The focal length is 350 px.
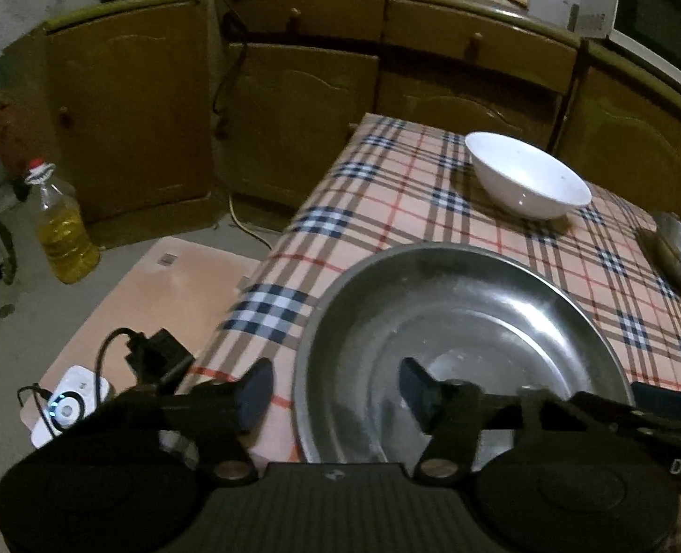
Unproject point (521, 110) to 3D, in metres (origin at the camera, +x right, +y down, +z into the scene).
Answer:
(0.360, -0.333, 0.571)

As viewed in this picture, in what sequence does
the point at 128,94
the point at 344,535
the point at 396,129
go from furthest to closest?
the point at 128,94, the point at 396,129, the point at 344,535

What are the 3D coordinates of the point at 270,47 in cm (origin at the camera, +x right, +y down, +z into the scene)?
(-15.3, -51.3, 64.7)

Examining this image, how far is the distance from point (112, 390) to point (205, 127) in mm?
725

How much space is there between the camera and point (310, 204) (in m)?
0.303

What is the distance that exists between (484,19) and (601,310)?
0.544m

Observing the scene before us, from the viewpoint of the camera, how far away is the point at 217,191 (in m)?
0.941

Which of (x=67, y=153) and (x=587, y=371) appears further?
(x=67, y=153)

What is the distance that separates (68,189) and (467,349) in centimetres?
95.4

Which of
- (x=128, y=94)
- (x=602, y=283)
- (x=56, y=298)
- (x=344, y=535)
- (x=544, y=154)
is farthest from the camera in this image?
(x=56, y=298)

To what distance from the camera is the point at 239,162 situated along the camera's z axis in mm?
876

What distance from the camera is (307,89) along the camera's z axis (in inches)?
27.02

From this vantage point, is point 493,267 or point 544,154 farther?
point 544,154

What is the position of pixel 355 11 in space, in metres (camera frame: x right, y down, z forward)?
(0.031, -0.523, 0.541)

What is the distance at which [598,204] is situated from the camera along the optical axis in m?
0.406

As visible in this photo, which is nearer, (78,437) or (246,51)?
(78,437)

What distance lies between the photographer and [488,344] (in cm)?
20.9

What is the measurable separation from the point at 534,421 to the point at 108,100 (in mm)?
919

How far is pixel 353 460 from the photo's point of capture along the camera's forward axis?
0.141m

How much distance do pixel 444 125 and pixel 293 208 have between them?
44.4 centimetres

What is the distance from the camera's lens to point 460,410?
0.281ft

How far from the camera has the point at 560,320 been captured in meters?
0.213

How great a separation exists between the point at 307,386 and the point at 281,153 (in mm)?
762
